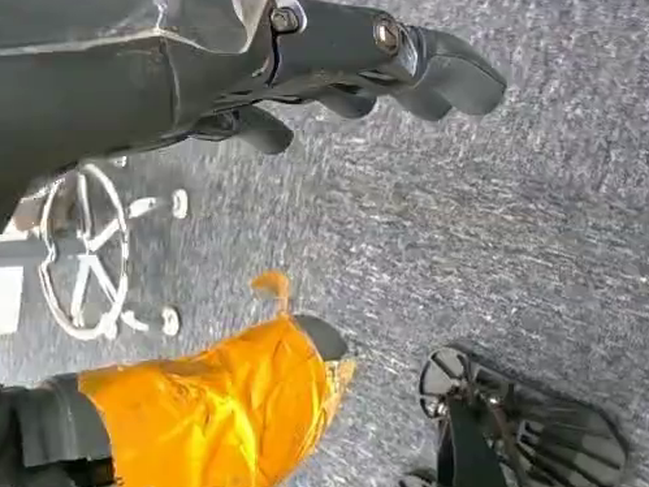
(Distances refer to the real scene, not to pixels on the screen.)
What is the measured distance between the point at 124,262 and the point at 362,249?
0.52 m

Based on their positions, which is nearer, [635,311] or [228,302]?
[635,311]

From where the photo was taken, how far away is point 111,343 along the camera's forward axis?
112.1 centimetres

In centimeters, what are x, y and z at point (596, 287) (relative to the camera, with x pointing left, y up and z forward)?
(-27.9, -4.5, 55.1)

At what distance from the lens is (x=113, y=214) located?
105.5 centimetres

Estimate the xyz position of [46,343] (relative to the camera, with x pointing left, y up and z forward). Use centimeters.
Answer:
(62.2, -22.5, 128.7)

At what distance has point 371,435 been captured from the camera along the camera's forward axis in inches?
29.19

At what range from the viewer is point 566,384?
0.57m

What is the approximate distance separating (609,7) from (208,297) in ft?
2.29

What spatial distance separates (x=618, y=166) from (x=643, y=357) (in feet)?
0.63

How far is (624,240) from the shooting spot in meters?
0.53

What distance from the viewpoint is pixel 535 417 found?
0.57 metres

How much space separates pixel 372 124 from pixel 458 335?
11.30 inches

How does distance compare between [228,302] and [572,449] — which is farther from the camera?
[228,302]

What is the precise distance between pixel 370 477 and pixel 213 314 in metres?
0.36

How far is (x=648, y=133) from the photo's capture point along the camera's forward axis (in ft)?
1.69

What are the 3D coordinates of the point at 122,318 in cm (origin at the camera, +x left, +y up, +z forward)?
(37.8, -14.2, 107.6)

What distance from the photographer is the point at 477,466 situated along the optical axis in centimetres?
41.0

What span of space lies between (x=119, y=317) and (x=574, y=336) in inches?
32.86

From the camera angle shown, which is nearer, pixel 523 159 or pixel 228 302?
pixel 523 159

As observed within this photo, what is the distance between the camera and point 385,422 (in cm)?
72.4
